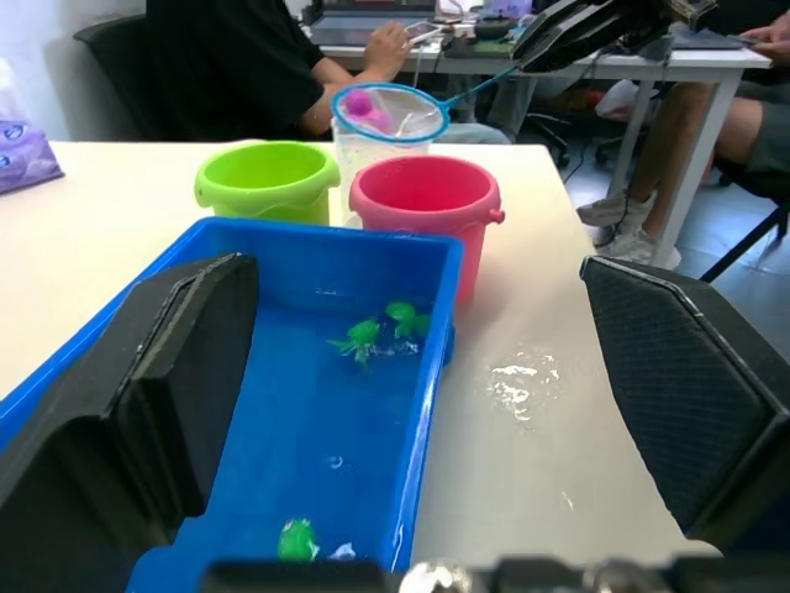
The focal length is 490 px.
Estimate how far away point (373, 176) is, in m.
0.399
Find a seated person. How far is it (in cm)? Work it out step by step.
Position in the image: (273, 63)
Edge pixels: (156, 70), (399, 70)
Size in pixels = 399 - 156 = 243 px
True size ~ 48.2 cm
Depth = focal length * true size / size in pixels = 490 * 48.2 / 243 = 97.2 cm
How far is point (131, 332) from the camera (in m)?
0.063
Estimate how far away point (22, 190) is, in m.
0.612
